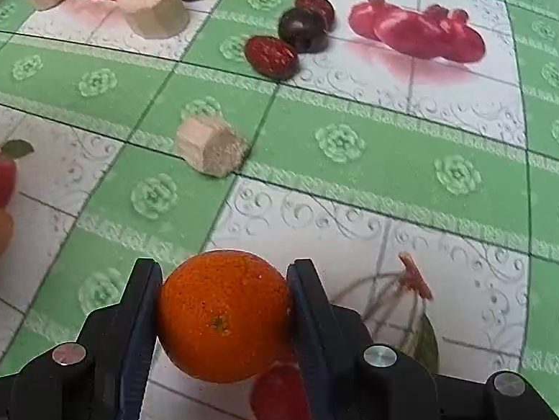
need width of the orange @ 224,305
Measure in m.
0.03
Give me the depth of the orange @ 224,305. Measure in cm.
9
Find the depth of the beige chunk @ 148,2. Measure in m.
0.24
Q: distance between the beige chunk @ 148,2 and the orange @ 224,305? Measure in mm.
189
